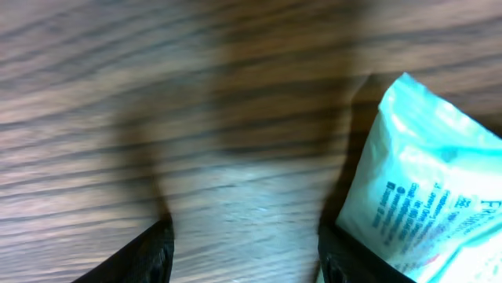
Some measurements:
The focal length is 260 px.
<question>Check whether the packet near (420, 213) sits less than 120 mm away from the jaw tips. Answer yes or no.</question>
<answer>yes</answer>
